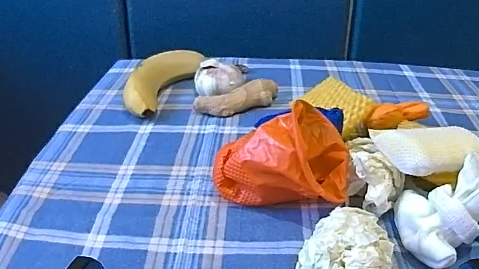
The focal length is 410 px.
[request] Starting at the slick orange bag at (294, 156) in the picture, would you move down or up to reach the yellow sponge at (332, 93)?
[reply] Up.
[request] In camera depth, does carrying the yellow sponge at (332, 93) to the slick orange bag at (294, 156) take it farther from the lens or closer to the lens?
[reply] Closer.
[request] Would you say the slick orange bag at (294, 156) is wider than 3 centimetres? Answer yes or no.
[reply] Yes.
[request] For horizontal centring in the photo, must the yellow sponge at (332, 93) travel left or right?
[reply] Left.
